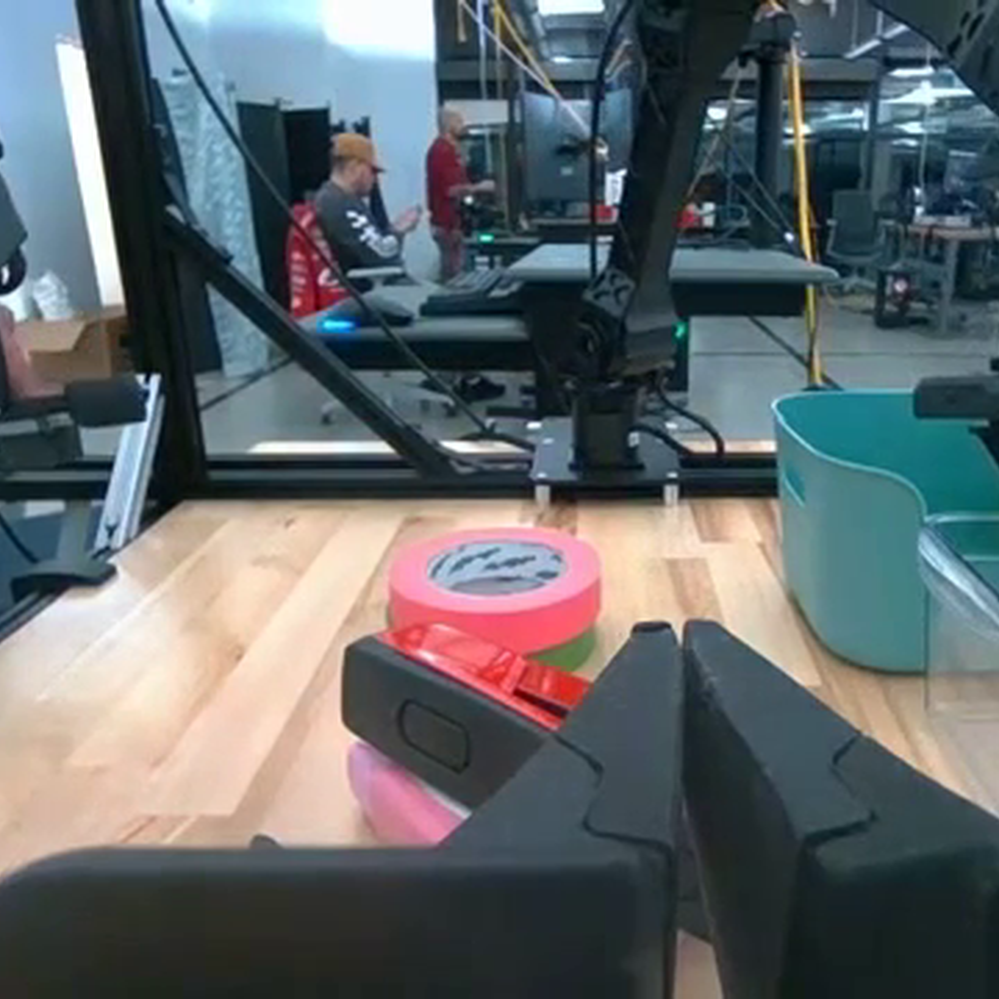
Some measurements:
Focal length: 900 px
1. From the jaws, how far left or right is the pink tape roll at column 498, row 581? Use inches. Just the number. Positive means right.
-2.6
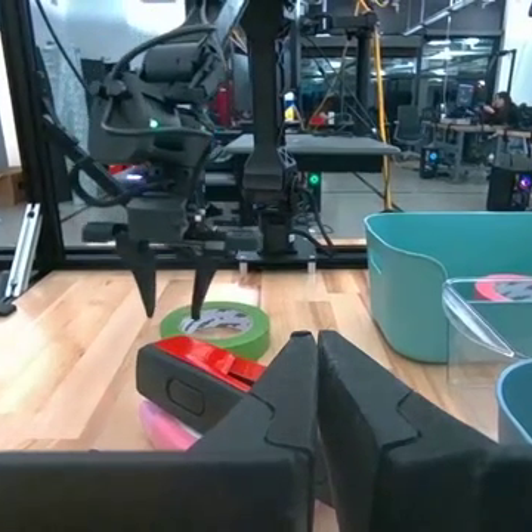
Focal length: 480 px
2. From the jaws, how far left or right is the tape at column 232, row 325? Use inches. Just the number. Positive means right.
-2.2
